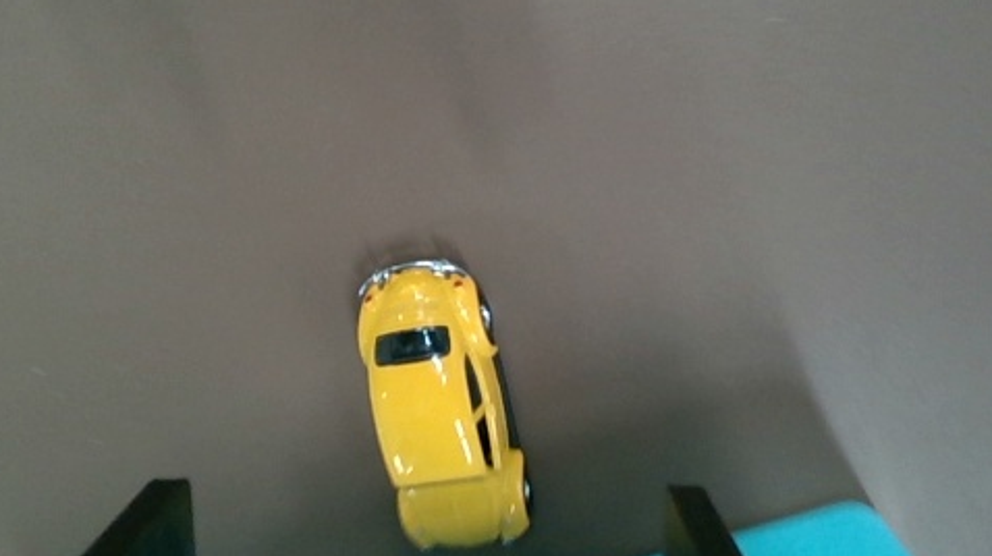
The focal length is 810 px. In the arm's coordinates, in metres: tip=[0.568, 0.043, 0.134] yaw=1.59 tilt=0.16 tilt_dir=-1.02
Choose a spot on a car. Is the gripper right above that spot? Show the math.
Car: at (453, 455)
Where the gripper would land: (505, 303)
Gap right in the image ~ -0.014 m
Gap up in the image ~ -0.041 m
Image right, in the arm's axes = (cos(yaw), sin(yaw)) = (cos(1.59), sin(1.59)) = (-0.019, 1.000)
Image up, in the arm's axes = (-sin(yaw), cos(yaw)) = (-1.000, -0.019)
Move = gap right * image right + gap up * image up = -0.014 * (-0.019, 1.000) + (-0.041) * (-1.000, -0.019) = (0.041, -0.013) m
New position = tip + move = (0.568, 0.043) + (0.041, -0.013) = (0.609, 0.030) m
Length of the move = sqrt(0.041**2 + (-0.013)**2) = 0.043 m
Lined up (within 0.02 m)? 0.043 >= 0.02, so no
